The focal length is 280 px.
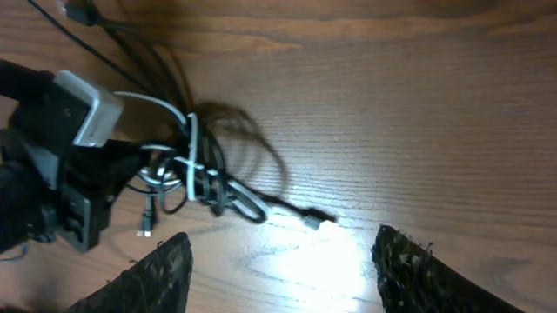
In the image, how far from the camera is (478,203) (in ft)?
0.771

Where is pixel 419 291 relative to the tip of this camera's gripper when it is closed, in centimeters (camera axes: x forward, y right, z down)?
(-3.1, 3.3, -0.4)

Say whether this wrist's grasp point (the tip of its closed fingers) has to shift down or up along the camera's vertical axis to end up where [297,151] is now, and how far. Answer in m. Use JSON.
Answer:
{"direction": "up", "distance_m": 0.038}

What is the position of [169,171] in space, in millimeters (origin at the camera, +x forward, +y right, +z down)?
(296, -112, 17)

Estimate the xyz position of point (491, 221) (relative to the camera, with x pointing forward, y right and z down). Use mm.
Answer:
(236, 182, 56)

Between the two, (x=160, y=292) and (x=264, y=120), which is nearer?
(x=160, y=292)

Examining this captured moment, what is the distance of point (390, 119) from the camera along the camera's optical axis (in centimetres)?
23.9

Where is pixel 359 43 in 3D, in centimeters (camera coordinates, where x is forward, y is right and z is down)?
(23.2, 6.9, -9.2)

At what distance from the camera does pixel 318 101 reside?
0.827 feet

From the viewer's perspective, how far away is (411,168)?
0.243 meters

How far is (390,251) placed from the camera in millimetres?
81

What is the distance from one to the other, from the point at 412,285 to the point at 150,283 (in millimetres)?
66

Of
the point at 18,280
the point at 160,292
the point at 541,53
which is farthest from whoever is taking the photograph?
the point at 18,280

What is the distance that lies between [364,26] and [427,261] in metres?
0.209

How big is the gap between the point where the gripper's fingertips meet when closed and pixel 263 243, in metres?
0.216

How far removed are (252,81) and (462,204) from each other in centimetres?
21.4

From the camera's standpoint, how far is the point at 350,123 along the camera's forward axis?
24.9 centimetres

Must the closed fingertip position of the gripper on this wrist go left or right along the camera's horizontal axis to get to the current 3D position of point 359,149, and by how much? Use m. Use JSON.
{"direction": "right", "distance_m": 0.074}

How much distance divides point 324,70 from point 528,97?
15.5 cm

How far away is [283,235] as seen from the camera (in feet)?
0.961

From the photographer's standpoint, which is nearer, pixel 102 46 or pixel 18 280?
pixel 102 46

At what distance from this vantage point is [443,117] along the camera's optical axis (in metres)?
0.228

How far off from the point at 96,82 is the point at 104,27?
0.060 meters

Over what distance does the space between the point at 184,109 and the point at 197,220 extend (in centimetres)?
12.5

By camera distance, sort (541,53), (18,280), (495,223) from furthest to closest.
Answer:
(18,280), (495,223), (541,53)

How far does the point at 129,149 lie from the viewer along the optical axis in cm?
27.4

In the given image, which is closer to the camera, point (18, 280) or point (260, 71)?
point (260, 71)
